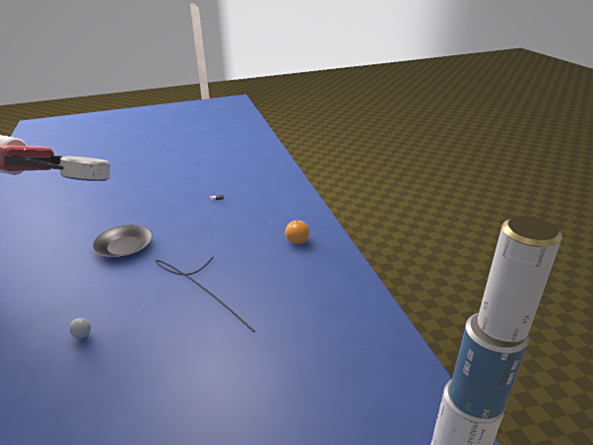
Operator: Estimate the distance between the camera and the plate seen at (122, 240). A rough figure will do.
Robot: It's about 1.20 m away.
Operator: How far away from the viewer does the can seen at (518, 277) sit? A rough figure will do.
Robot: Roughly 0.48 m.
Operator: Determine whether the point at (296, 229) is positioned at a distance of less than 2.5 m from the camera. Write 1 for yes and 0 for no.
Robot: 1
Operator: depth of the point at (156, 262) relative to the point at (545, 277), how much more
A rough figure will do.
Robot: The point at (156, 262) is farther by 0.63 m.
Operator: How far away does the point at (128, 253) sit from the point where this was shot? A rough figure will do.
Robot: I'd say 1.13 m.
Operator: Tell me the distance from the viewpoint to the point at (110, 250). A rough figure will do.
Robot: The camera is 1.16 m from the point at (110, 250).
